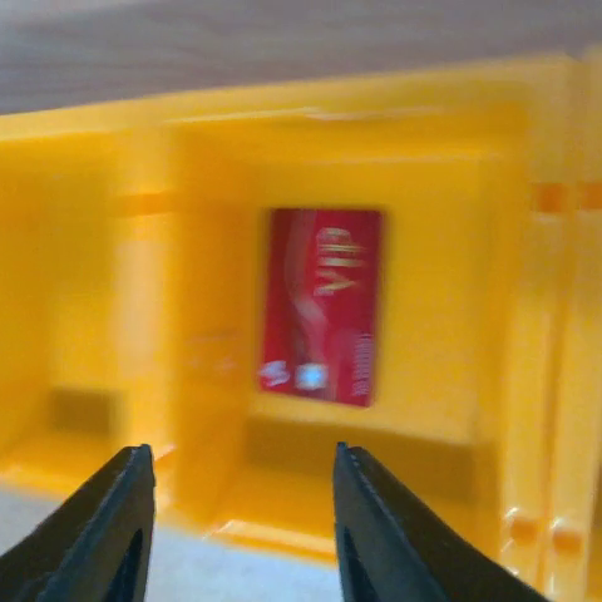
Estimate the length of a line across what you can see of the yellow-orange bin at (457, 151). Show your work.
Real size ~ 12.4 cm
Opposite edges: (173, 310), (555, 320)
Size in pixels = sqrt((555 - 173)**2 + (320 - 310)**2) = 382 px
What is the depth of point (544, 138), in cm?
13.1
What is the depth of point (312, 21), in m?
0.229
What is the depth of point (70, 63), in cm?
28.2
